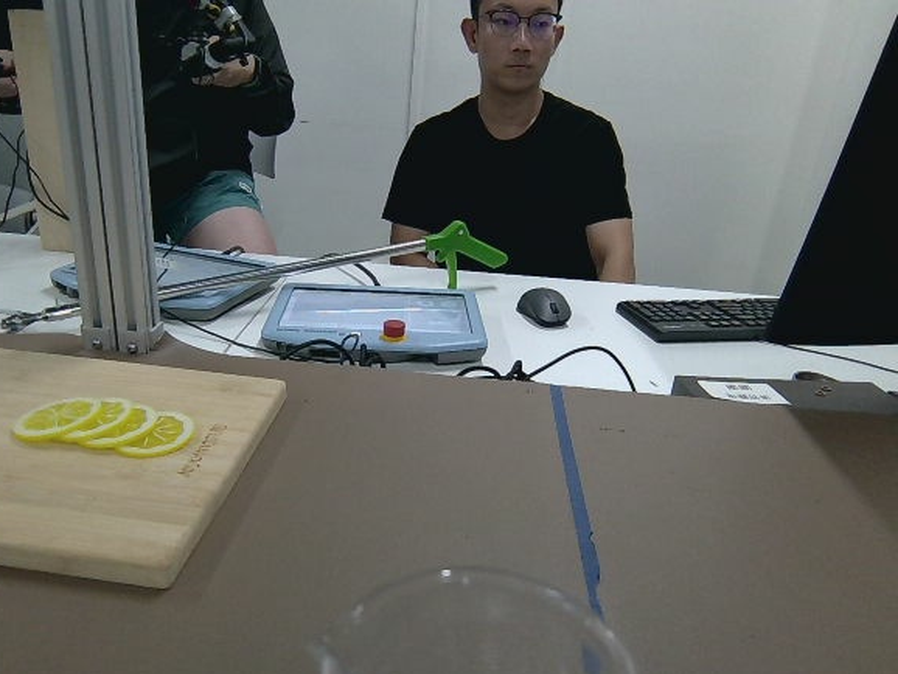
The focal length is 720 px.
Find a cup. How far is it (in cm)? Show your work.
Location: (460, 656)
Edges: (317, 656), (628, 656)
Apparent size = 628 - 317 = 311 px
True size: about 15.7 cm
Distance from the camera = focal length * true size / apparent size = 720 * 15.7 / 311 = 36.3 cm
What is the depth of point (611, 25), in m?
2.266
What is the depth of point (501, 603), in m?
0.402
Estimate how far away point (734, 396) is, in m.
0.746
